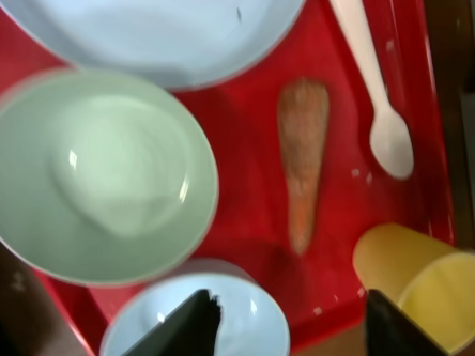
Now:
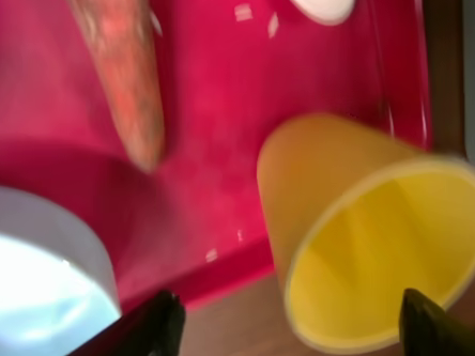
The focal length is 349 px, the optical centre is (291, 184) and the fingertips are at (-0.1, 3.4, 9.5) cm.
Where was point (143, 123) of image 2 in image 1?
[306, 230]
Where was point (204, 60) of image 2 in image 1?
[333, 196]
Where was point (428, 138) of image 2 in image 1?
[453, 238]
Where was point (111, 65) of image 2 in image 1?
[301, 203]
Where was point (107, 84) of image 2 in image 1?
[293, 211]
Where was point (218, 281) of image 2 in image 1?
[319, 330]
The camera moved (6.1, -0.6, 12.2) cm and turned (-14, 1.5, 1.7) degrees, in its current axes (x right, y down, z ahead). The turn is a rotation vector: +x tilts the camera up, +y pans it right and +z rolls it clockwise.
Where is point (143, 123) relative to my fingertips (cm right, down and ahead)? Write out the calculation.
In image 1: (306, 230)
Lens distortion: small
Corrected for the turn = (306, 230) rotated by (14, -1.5, -1.7) degrees = (297, 144)
Disparity in x = 297 - 143 = 154 px
Pixels from centre = 297 - 291 = 6 px
Depth = (focal length × move right - pixels from centre × move ahead) / disparity = (349 × 6.1 - 6 × 12.2) / 154 = (2128.9 - 73.2) / 154 = 2055.7 / 154 = 13.3 cm
Right of the camera = (x - centre x) × depth / focal length = (143 - 291) × 13.3 / 349 = -5.6 cm
Down from the camera = (y - centre y) × depth / focal length = (123 - 184) × 13.3 / 349 = -2.3 cm
Offset = (right, down, depth) - fingertips = (-5.6, -2.3, 13.3) - (-0.1, 3.4, 9.5) = (-5.5, -5.7, 3.8) cm
Between the fingers? no
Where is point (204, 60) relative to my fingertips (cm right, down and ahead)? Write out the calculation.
In image 1: (333, 196)
Lens distortion: small
Corrected for the turn = (333, 196) rotated by (14, -1.5, -1.7) degrees = (324, 109)
Disparity in x = 324 - 204 = 120 px
Pixels from centre = 324 - 291 = 33 px
Depth = (focal length × move right - pixels from centre × move ahead) / disparity = (349 × 6.1 - 33 × 12.2) / 120 = (2128.9 - 402.6) / 120 = 1726.3 / 120 = 14.4 cm
Right of the camera = (x - centre x) × depth / focal length = (204 - 291) × 14.4 / 349 = -3.6 cm
Down from the camera = (y - centre y) × depth / focal length = (60 - 184) × 14.4 / 349 = -5.1 cm
Offset = (right, down, depth) - fingertips = (-3.6, -5.1, 14.4) - (-0.1, 3.4, 9.5) = (-3.5, -8.5, 4.9) cm
Between the fingers? no
